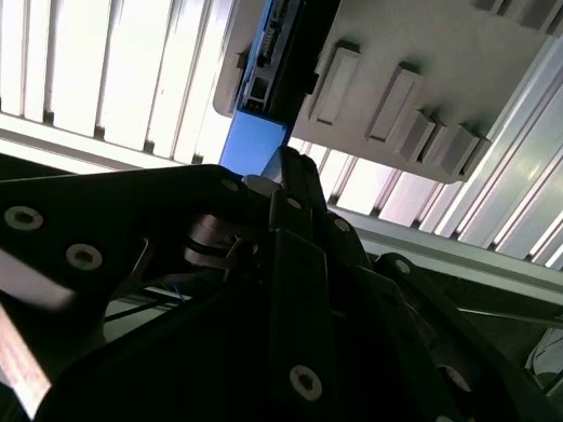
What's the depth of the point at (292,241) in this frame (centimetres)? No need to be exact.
10 cm.

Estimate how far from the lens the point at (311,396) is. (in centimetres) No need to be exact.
6 cm.

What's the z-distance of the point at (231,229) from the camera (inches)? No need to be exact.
4 in.

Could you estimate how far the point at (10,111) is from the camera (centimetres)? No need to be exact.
32 cm.

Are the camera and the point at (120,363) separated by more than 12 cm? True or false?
False.

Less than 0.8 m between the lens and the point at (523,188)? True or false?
True.

